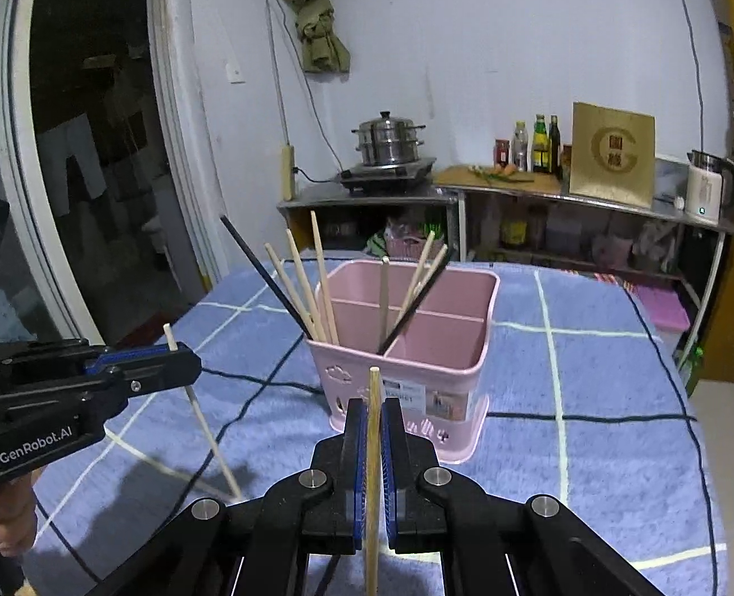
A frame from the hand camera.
The point at (184, 414) lies at roughly 36 centimeters from the camera.
In camera coordinates, the point at (359, 382) has a depth of 28 centimeters.
The estimated depth of the point at (336, 117) from the camera is 160 centimeters.
The distance from the camera to the point at (236, 280) is 68 centimeters.
Of the point at (463, 447) and the point at (266, 155), the lower depth value goes to the point at (463, 447).
The real-world distance between the point at (519, 489) and the point at (336, 117) is approximately 177 centimeters.
